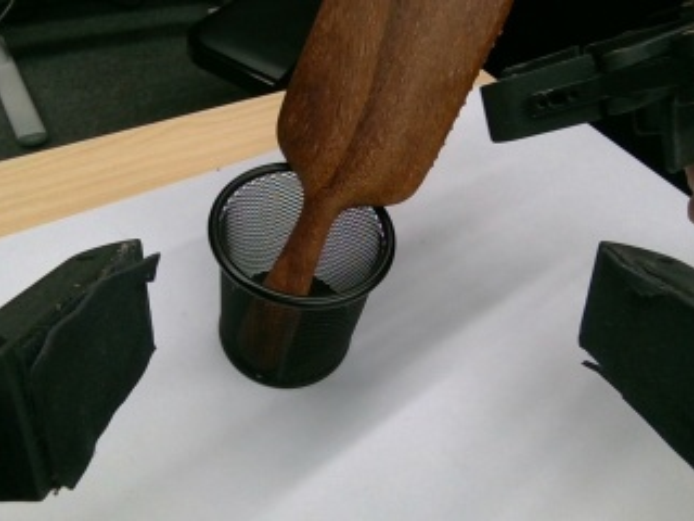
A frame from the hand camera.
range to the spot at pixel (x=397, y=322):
318 mm
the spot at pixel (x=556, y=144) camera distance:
488 mm
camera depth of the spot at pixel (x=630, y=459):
292 mm
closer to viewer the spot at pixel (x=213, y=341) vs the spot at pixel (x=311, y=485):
The spot at pixel (x=311, y=485)
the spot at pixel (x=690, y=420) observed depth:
73 mm
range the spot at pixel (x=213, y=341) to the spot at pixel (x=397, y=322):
121 mm
